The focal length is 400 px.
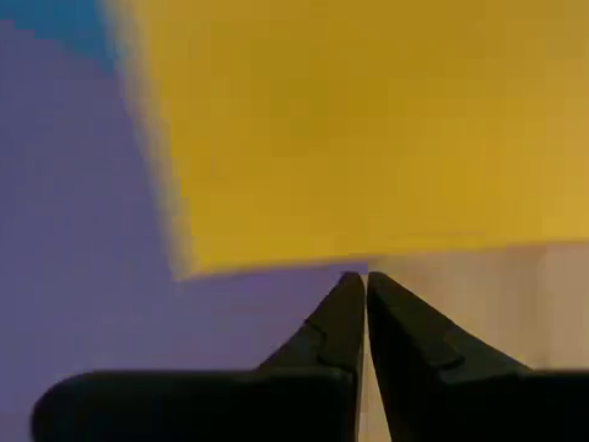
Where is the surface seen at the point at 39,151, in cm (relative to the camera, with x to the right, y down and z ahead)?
(-15.5, -4.2, 25.8)

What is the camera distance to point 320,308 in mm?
79

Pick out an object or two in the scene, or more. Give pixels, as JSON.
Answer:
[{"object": "yellow sheet", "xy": [427, 117]}]

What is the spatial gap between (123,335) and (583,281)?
0.280m

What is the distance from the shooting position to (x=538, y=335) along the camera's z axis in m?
0.223

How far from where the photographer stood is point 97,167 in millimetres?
254

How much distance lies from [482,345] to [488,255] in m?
0.184

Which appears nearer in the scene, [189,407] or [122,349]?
[189,407]

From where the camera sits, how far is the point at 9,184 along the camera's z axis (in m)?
0.260

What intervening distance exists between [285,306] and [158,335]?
80 mm

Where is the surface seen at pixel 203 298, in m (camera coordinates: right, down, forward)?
(-0.055, 0.047, 0.246)

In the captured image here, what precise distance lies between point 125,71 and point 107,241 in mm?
104

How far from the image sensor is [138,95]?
25.0cm

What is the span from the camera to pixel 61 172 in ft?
0.841

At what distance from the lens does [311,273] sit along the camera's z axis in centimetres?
23.8

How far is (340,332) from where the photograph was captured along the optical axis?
68 millimetres

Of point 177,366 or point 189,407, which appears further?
point 177,366
